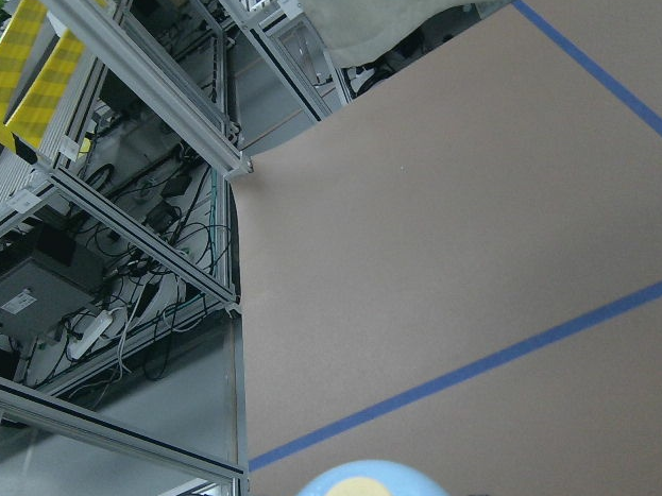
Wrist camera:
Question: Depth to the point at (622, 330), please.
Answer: 31.3 cm

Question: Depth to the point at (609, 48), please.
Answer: 44.8 cm

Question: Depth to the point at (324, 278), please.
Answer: 48.1 cm

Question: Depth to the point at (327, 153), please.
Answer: 59.1 cm

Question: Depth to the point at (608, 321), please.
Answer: 32.1 cm

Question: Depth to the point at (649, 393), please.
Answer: 28.6 cm

